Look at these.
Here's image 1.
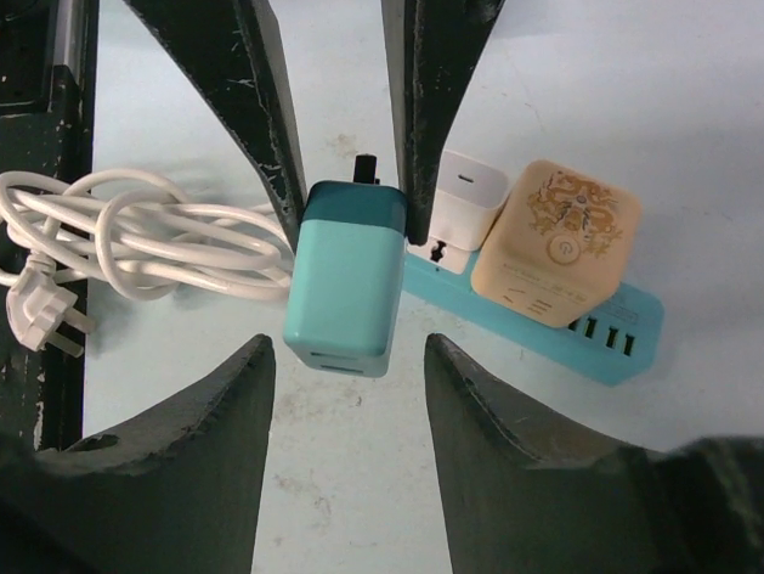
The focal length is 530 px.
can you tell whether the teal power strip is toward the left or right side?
Right
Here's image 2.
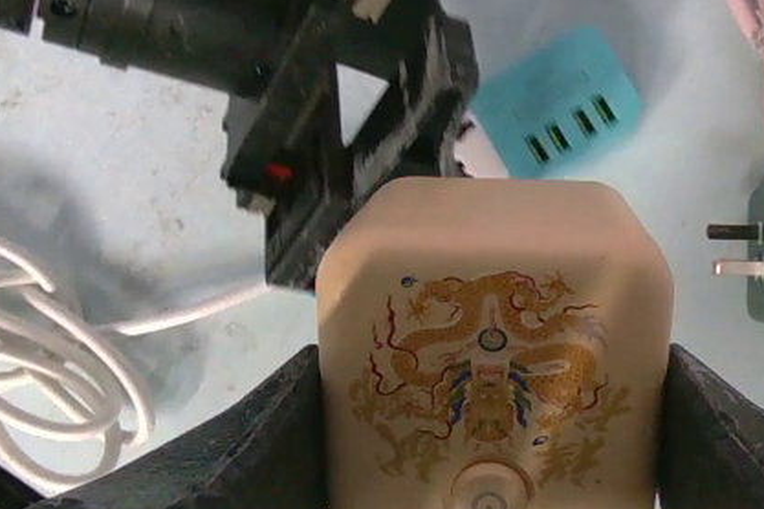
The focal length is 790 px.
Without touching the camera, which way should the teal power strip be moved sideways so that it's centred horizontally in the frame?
Left
